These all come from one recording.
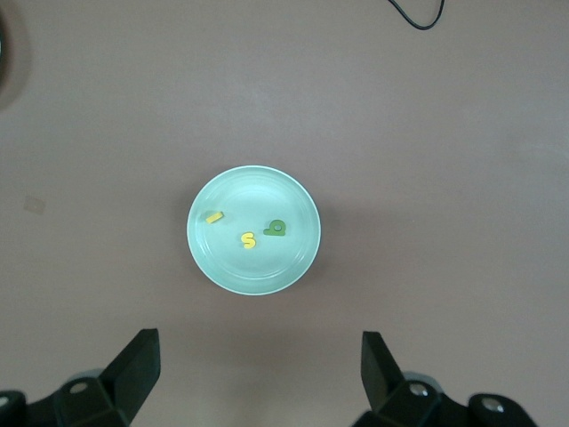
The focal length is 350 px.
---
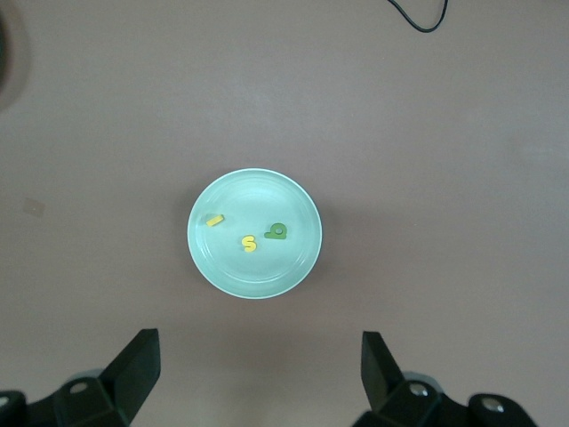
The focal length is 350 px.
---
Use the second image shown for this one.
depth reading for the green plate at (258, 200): 522 mm.
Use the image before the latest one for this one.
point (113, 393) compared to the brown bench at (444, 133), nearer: Point (113, 393).
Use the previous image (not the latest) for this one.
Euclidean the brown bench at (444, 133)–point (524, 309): 332 mm.
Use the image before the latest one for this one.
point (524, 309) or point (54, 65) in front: Point (54, 65).
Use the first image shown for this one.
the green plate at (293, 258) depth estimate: 542 mm.
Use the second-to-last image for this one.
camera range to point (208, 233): 529 mm.
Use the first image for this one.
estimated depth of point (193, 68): 494 mm.
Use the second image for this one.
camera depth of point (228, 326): 562 mm.
